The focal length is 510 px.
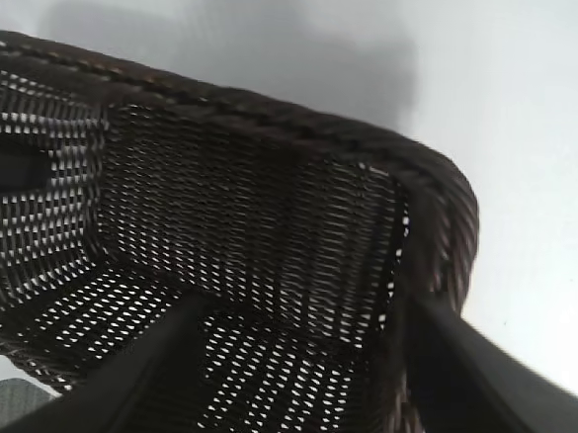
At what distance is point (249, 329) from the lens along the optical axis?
329mm

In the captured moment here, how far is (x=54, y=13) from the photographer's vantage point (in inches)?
13.72

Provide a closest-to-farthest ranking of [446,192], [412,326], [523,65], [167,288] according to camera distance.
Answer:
[412,326] → [446,192] → [523,65] → [167,288]

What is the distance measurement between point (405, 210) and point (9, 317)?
232mm

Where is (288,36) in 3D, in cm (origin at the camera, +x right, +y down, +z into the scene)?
(-0.1, -10.7, 29.7)

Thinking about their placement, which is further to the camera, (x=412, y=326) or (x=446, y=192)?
(x=446, y=192)

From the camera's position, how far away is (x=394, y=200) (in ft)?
0.95

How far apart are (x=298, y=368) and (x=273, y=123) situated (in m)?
0.17

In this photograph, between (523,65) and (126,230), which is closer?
(523,65)

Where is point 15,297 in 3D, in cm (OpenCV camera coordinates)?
(-16.0, 4.7, 30.3)

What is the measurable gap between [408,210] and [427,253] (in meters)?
0.09

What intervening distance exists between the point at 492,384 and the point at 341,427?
0.684 ft

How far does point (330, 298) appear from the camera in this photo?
310mm

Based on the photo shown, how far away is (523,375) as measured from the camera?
8.3 cm

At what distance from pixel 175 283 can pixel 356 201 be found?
13.6 cm

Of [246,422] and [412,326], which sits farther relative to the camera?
[246,422]

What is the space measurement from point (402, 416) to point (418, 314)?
0.363 ft

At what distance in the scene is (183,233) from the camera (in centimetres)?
33.6

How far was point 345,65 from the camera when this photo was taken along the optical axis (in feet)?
0.95

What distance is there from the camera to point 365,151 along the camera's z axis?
18.9cm

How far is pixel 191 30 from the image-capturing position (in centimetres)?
31.7

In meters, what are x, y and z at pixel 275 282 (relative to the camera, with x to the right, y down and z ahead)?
(-0.009, 0.041, 0.320)

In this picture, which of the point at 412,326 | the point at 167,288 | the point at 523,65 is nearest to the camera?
the point at 412,326
